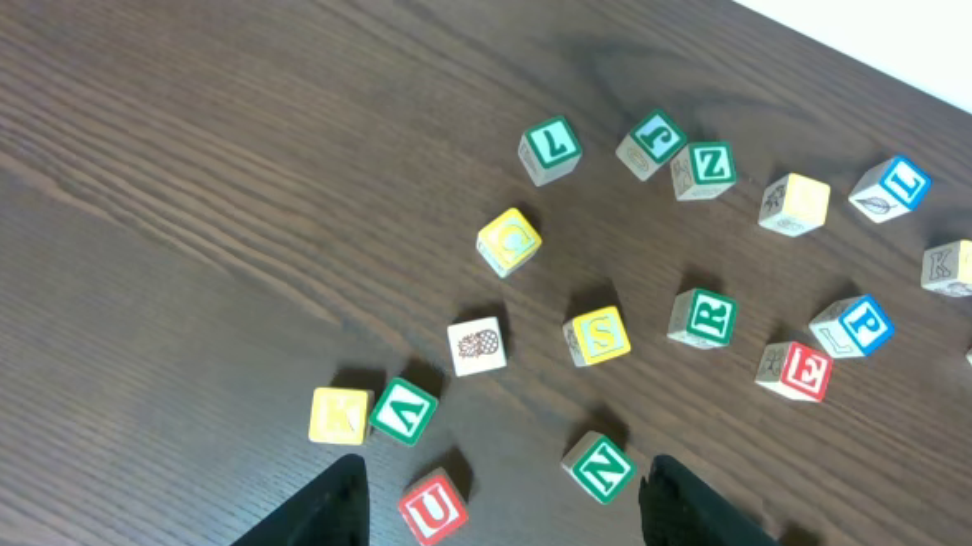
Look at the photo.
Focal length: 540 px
Does the green block at (405, 409) appear on the left or right relative to the tool tip? Tell me briefly.
Left, judging by the image.

Estimate the distance from the camera to the green block at (405, 409). Use cm. Tell me briefly.
Around 30.9 centimetres.

